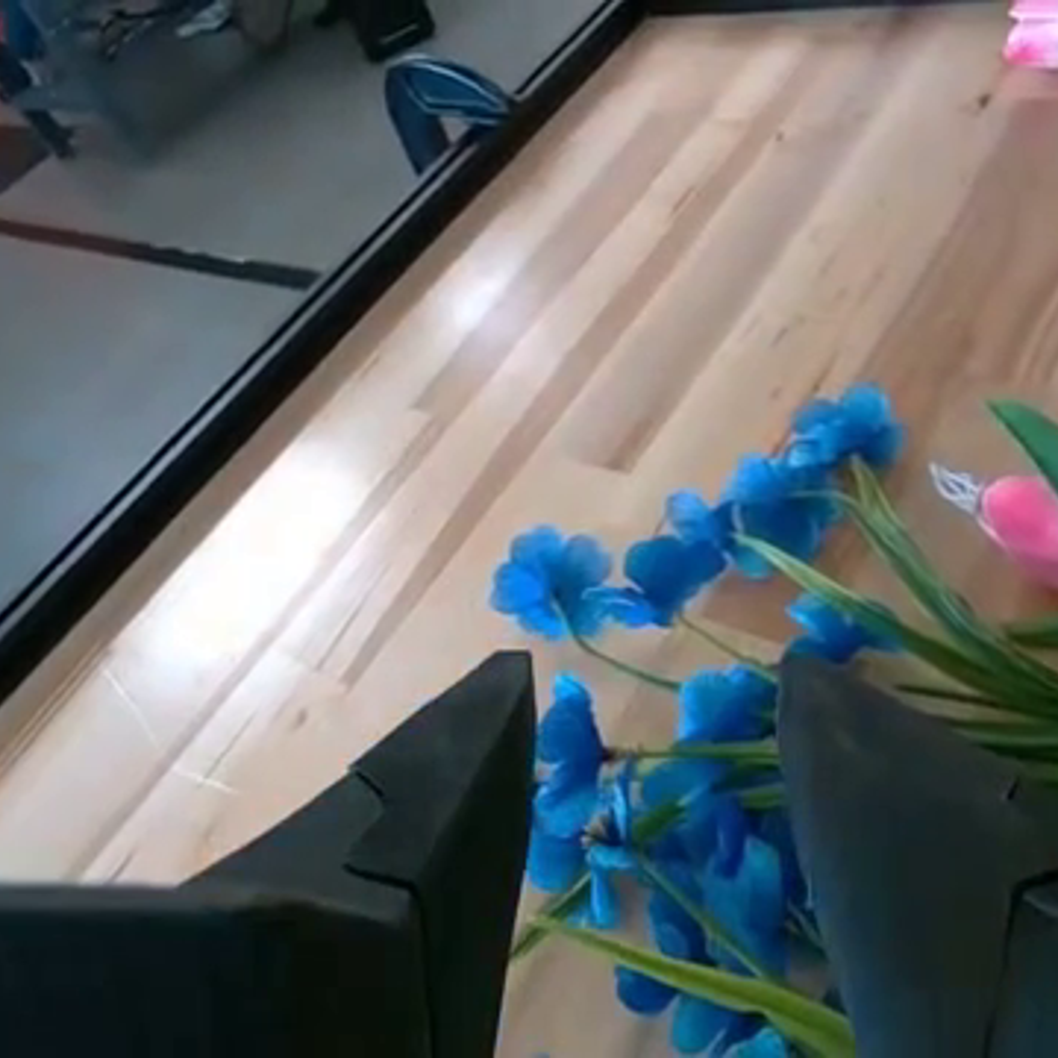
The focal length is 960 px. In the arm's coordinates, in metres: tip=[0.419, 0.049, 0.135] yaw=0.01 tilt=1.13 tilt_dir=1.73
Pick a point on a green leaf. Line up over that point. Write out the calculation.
Green leaf: pixel (780, 1000)
Going straight down, the gripper lands at: (806, 1004)
Error right in the picture ≈ -0.005 m
Error up in the picture ≈ 0.001 m
Picture right, in the arm's axes = (cos(yaw), sin(yaw)) = (cos(0.01), sin(0.01)) = (1.000, 0.010)
Picture up, in the arm's axes = (-sin(yaw), cos(yaw)) = (-0.010, 1.000)
Move = error right * picture right + error up * picture up = -0.005 * (1.000, 0.010) + 0.001 * (-0.010, 1.000) = (-0.005, 0.001) m
Target = tip + move = (0.419, 0.049) + (-0.005, 0.001) = (0.414, 0.050) m
Distance to move = sqrt((-0.005)^2 + 0.001^2) = 0.005 m
Lined up already (within 0.02 m)? 0.005 < 0.02, so yes
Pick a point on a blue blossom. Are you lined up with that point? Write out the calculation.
Blue blossom: pixel (551, 574)
Going straight down, the gripper lands at: (806, 1004)
Error right in the picture ≈ -0.057 m
Error up in the picture ≈ 0.129 m
Picture right, in the arm's axes = (cos(yaw), sin(yaw)) = (cos(0.01), sin(0.01)) = (1.000, 0.010)
Picture up, in the arm's axes = (-sin(yaw), cos(yaw)) = (-0.010, 1.000)
Move = error right * picture right + error up * picture up = -0.057 * (1.000, 0.010) + 0.129 * (-0.010, 1.000) = (-0.058, 0.128) m
Target = tip + move = (0.419, 0.049) + (-0.058, 0.128) = (0.361, 0.177) m
Distance to move = sqrt((-0.058)^2 + 0.128^2) = 0.141 m
Lined up (within 0.02 m)? 0.141 >= 0.02, so no
